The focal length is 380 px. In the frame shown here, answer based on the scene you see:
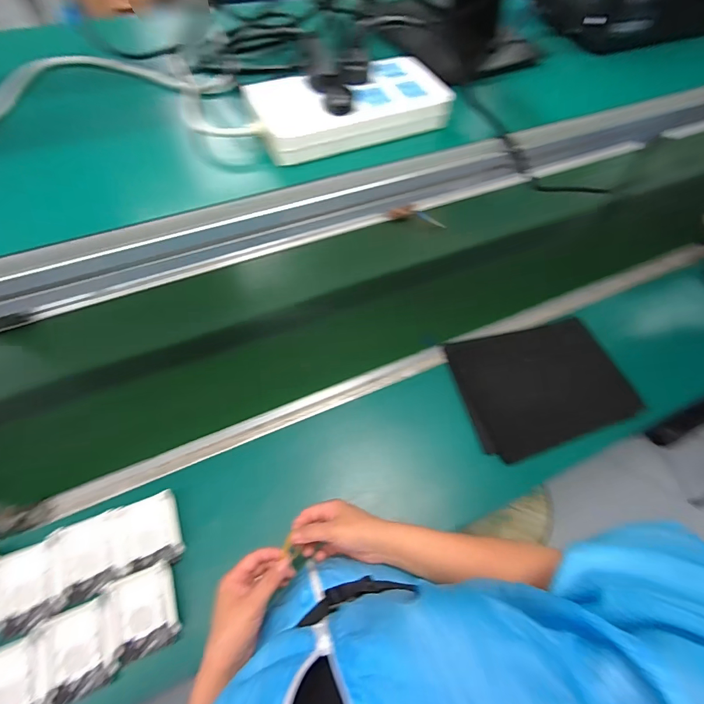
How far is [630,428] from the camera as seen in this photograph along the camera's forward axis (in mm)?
809

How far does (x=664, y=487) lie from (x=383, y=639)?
2.067 meters

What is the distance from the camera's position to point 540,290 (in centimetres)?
117.3

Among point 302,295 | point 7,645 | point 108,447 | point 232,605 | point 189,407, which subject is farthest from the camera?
point 302,295

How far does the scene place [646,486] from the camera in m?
1.765

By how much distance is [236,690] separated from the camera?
294 millimetres

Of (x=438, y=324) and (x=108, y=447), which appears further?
(x=438, y=324)

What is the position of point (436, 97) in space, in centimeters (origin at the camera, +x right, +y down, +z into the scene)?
(8.7, -26.4, 39.3)

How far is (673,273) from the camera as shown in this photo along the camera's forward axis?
1.104 meters

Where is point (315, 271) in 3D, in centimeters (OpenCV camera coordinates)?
(-13.8, -30.3, 143.9)

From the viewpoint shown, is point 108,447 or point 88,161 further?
point 108,447

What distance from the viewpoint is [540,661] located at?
0.209 m

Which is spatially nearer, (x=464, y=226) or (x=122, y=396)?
(x=122, y=396)

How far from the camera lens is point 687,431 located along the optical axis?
5.167ft

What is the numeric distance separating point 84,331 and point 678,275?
174.0 cm

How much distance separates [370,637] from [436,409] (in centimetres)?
56.3

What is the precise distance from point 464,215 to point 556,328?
1.691 feet

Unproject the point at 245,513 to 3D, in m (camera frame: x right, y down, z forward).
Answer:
(-0.200, 0.301, 0.710)

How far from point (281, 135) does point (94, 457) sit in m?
0.912

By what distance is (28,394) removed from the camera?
79.3 cm

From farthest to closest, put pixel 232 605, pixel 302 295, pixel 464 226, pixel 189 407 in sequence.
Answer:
pixel 302 295, pixel 464 226, pixel 189 407, pixel 232 605

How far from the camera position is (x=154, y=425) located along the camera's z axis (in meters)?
1.019

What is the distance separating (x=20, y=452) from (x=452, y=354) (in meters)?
0.945
